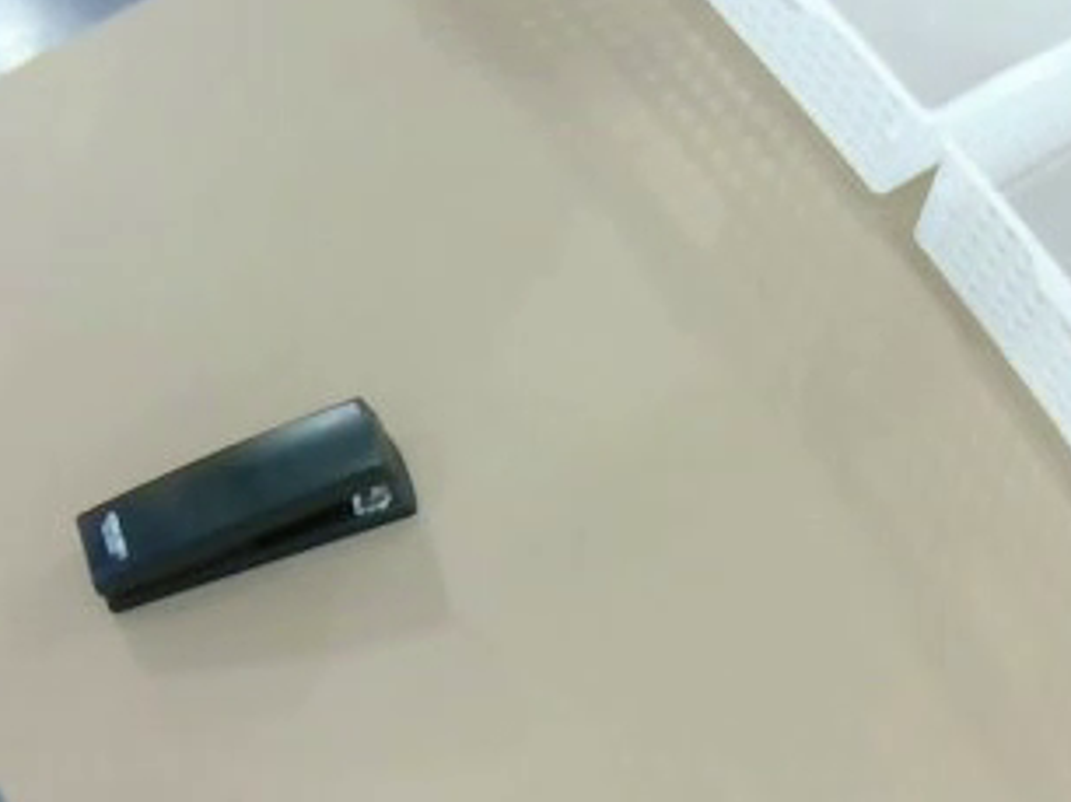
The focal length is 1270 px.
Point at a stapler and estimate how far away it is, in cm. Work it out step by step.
Location: (250, 509)
Endpoints: (86, 555), (398, 452)
Apparent size = sqrt((398 - 86)^2 + (555 - 452)^2) = 329 px
Physical size ≈ 11.5 cm
Distance = focal length * physical size / apparent size = 1270 * 11.5 / 329 = 44.4 cm
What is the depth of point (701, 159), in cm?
51.3
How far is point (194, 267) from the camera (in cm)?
50.7
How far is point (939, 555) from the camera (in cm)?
45.8
